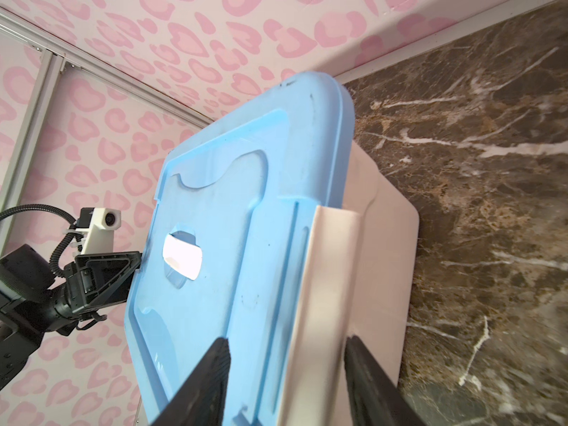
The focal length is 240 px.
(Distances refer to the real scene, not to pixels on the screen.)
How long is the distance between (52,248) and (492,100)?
2.863ft

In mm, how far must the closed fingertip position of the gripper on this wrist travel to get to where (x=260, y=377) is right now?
20

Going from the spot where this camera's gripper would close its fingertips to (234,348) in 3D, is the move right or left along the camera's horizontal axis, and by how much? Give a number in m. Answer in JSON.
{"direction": "left", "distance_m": 0.025}

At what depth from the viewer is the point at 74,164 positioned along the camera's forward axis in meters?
0.602

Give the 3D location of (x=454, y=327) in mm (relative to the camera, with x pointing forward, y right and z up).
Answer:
(200, 144, -90)

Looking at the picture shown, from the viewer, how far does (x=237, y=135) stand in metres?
0.189

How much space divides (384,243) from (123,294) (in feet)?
1.203

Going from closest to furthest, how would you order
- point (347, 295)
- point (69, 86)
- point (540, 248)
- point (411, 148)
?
1. point (347, 295)
2. point (540, 248)
3. point (411, 148)
4. point (69, 86)

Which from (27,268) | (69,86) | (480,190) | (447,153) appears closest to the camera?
(480,190)

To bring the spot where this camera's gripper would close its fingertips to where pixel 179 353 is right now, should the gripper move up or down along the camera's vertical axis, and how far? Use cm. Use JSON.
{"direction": "down", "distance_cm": 5.2}

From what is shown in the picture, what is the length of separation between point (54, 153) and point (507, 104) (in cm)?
83.9

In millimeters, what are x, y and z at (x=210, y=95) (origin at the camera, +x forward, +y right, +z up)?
(612, -189, 281)

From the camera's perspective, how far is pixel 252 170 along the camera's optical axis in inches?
6.13

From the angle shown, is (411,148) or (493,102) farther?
(411,148)

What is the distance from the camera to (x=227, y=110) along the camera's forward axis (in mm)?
661

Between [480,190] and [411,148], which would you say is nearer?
[480,190]

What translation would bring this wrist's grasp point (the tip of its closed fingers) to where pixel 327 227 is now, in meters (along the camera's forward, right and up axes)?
(0.003, 0.018, 0.045)

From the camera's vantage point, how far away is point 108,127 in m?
0.633

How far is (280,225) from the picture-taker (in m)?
0.118

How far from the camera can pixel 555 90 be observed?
0.186 metres

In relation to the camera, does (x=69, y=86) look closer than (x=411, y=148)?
No

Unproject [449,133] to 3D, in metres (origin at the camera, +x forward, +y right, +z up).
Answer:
(0.238, 0.165, 0.074)

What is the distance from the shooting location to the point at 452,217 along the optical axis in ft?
0.720

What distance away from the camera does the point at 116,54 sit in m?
0.543

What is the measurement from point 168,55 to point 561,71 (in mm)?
586

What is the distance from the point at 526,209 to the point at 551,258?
0.036 metres
